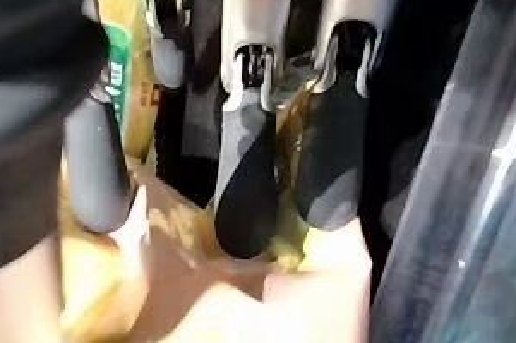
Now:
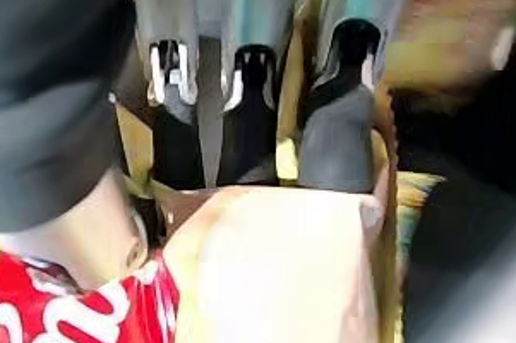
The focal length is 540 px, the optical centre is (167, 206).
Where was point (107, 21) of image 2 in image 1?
on the gripper
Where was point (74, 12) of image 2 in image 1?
on the gripper
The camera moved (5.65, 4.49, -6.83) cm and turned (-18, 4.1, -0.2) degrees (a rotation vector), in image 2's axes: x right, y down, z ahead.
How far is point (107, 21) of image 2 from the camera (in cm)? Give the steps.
Match in image 1: it moves with the camera, so can't triangulate
Depth by eye ≈ 6.2 cm
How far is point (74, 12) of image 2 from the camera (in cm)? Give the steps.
Match in image 1: it moves with the camera, so can't triangulate
Depth by eye ≈ 5.7 cm
